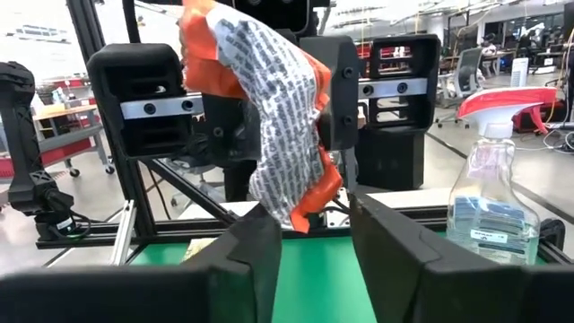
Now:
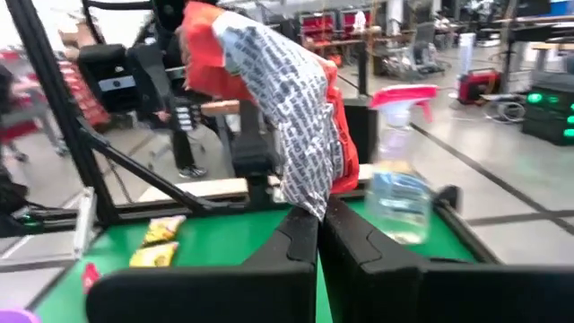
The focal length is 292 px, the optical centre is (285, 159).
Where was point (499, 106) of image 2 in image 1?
[561, 135]
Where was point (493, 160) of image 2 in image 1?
[560, 193]
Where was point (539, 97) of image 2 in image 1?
out of view
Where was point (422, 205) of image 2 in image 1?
[523, 240]
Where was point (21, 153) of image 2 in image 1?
[73, 169]
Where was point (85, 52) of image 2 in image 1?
moved
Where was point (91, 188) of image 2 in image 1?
[132, 202]
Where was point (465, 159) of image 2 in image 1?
[525, 191]
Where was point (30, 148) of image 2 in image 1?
[82, 164]
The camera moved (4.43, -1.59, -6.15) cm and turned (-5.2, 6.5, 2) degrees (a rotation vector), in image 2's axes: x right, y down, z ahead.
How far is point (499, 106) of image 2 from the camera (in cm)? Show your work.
Match in image 1: (561, 135)
Lens distortion: small
Corrected for the turn = (561, 135) rotated by (5.2, -6.5, -2) degrees = (506, 103)
Disparity in x = 506 − 499 = 7 px, too small to triangulate
Estimated depth ≈ 337.8 cm
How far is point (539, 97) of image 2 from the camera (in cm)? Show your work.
Match in image 1: out of view, so can't triangulate
Estimated depth ≈ 272.2 cm
